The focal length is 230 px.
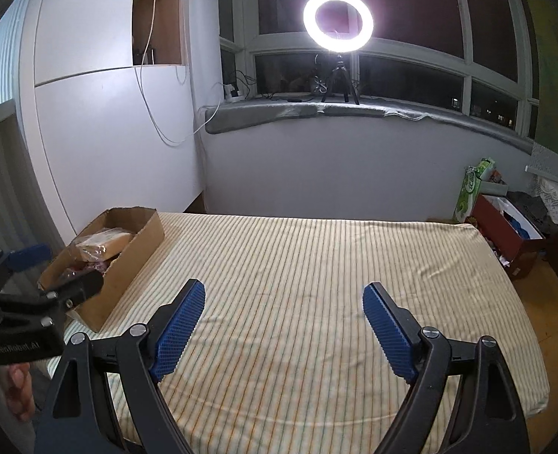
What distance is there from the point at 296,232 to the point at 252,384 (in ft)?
0.90

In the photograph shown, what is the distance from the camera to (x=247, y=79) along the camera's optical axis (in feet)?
4.13

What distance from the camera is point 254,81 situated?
1290 mm

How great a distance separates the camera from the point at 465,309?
232 mm

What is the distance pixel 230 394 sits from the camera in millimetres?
188

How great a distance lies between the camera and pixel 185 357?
0.730 feet

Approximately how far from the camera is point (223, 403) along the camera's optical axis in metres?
0.18

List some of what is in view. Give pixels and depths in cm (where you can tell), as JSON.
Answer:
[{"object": "striped bed cover", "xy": [318, 268], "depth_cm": 33.9}, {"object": "red box", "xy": [506, 231]}, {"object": "ring light", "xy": [337, 19]}, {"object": "white wardrobe", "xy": [104, 133], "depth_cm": 38.2}]

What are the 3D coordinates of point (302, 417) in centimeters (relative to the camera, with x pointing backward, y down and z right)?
(-16.5, 18.2, 2.2)

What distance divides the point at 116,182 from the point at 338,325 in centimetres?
54.8

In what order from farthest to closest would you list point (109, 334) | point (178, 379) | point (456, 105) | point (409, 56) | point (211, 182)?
point (456, 105) > point (409, 56) > point (211, 182) > point (109, 334) > point (178, 379)

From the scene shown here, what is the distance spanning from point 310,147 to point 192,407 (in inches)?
31.03

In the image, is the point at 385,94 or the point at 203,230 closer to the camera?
the point at 203,230

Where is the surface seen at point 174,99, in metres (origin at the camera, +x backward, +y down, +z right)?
(-0.622, -0.419, -0.347)

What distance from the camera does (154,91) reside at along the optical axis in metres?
0.52

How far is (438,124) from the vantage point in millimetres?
630

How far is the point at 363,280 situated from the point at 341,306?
0.193ft

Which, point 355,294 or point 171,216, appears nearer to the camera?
point 355,294
